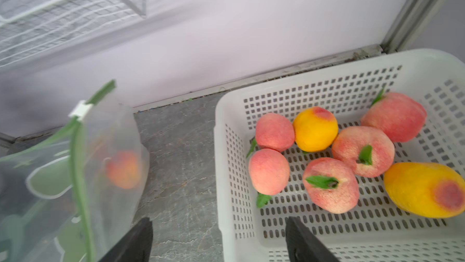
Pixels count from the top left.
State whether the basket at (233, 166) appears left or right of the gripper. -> Right, judging by the image.
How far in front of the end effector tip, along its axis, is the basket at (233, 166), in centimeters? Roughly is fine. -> Approximately 17 cm.
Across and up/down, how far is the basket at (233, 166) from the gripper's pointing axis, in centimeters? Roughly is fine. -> Go 2 cm right and 9 cm down.
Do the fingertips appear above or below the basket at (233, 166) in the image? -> In the image, the fingertips are below the basket at (233, 166).
